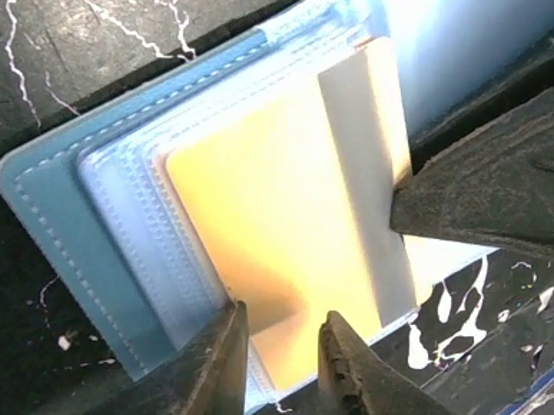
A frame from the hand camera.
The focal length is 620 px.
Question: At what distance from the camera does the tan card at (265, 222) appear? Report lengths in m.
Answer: ~0.138 m

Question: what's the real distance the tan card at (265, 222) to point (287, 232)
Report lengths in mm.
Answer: ~7 mm

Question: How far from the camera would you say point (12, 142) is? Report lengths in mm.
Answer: ~113 mm

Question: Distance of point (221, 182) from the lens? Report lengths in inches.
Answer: ~5.0 in

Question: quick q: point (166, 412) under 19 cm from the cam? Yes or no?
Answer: yes

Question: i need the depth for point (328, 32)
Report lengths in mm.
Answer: ~133 mm

